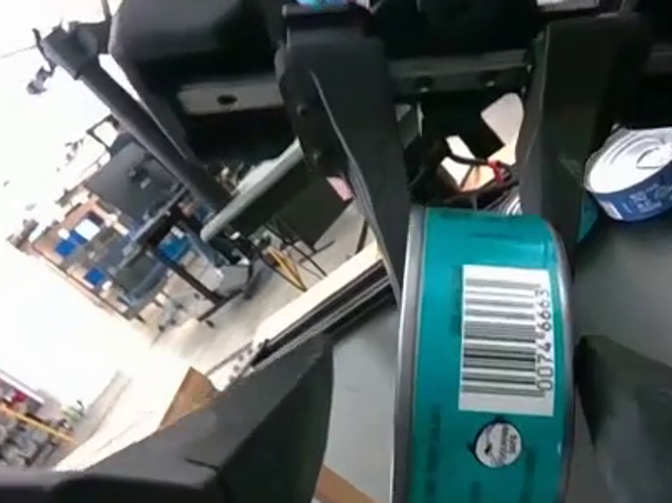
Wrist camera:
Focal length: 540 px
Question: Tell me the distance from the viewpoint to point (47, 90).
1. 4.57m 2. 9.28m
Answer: 1

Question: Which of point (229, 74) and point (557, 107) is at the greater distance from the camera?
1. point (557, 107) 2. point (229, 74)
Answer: 2

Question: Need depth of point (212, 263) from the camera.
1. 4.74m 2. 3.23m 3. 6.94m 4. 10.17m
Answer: 1

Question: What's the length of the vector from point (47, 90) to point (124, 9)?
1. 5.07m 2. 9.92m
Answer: 1

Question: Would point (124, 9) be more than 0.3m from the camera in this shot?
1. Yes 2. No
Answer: 2

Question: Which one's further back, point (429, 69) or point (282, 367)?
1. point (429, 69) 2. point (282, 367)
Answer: 1

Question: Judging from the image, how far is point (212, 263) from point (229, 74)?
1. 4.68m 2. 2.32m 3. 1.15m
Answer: 1

